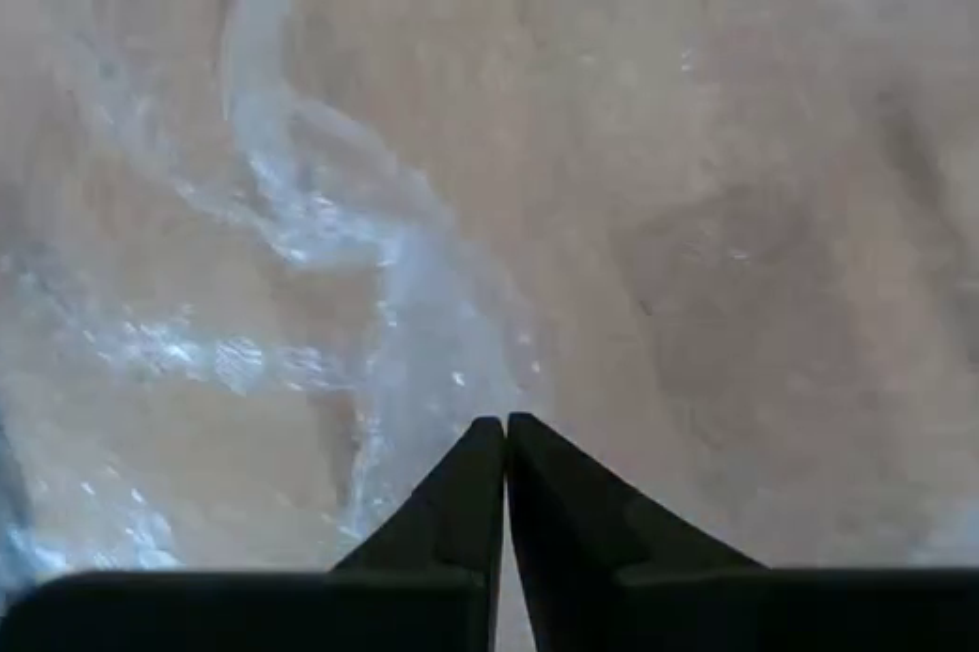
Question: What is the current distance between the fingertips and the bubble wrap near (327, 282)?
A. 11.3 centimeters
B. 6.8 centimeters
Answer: B.

